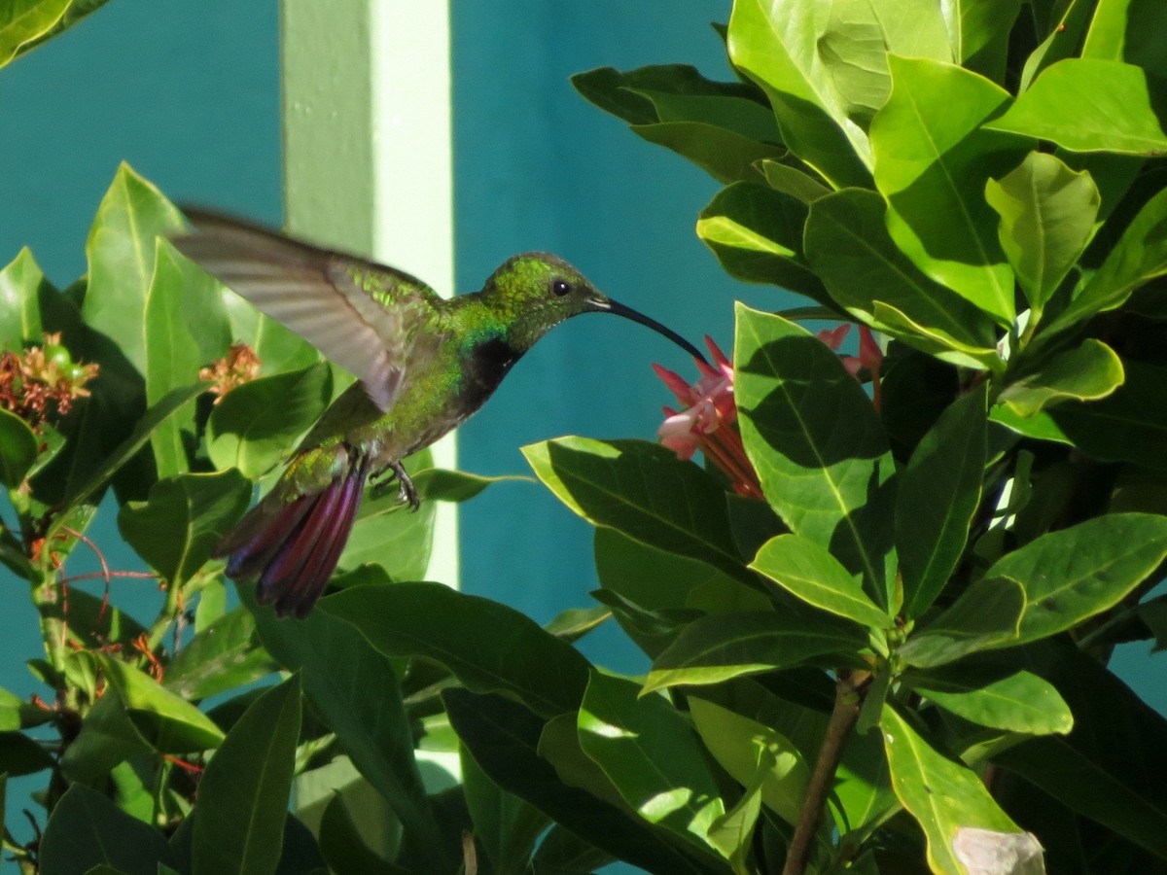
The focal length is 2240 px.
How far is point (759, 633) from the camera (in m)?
0.366
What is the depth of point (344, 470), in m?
0.528
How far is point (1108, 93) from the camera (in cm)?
35.9
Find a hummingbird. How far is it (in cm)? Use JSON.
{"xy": [391, 371], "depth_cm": 52.5}
